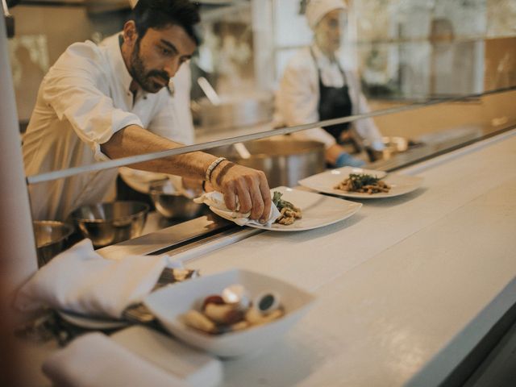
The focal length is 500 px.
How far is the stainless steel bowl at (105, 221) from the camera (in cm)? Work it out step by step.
Opposite edges: (72, 220), (148, 206)
Physical size: about 17.3 cm
Apparent size = sqrt((148 - 72)^2 + (220 - 206)^2) = 77 px
Depth = focal length * physical size / apparent size = 500 * 17.3 / 77 = 112.3 cm
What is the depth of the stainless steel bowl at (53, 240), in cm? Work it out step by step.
Opposite edges: (42, 220), (42, 265)
Physical size: about 10.1 cm
Apparent size = 265 - 220 = 45 px
Depth = focal length * physical size / apparent size = 500 * 10.1 / 45 = 112.2 cm
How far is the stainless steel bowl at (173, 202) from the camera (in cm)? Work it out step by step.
Opposite edges: (150, 184), (202, 213)
Physical size: about 16.2 cm
Apparent size = sqrt((202 - 150)^2 + (213 - 184)^2) = 60 px
Depth = focal length * physical size / apparent size = 500 * 16.2 / 60 = 135.0 cm
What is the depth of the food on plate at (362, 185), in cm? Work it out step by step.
Opposite edges: (338, 184), (390, 188)
Physical size: about 13.0 cm
Apparent size = sqrt((390 - 338)^2 + (188 - 184)^2) = 52 px
Depth = focal length * physical size / apparent size = 500 * 13.0 / 52 = 125.0 cm
